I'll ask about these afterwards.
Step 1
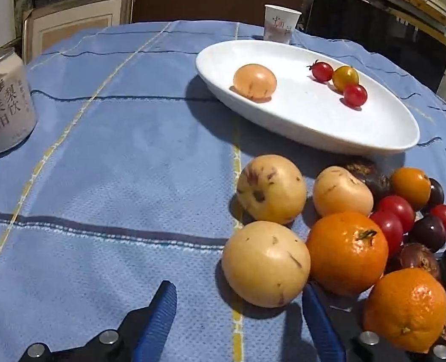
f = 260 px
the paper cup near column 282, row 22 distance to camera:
17.0 inches
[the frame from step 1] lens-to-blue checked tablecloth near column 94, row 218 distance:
5.8 inches
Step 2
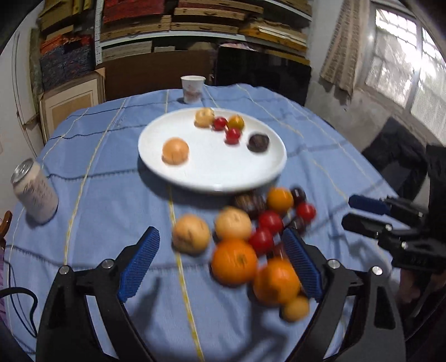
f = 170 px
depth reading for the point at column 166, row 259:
6.6 inches
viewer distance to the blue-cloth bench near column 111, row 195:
8.6 inches
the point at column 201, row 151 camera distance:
11.7 inches
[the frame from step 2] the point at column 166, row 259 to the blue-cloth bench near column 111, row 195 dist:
5.2 inches
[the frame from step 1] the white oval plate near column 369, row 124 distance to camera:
10.3 inches
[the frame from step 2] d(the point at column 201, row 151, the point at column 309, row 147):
10.2 inches
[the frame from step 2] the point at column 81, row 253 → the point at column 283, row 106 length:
26.4 inches
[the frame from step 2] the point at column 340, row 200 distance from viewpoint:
10.1 inches
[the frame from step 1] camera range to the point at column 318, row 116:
9.8 inches
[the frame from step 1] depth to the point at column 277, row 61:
13.3 inches
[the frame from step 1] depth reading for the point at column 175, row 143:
8.1 inches
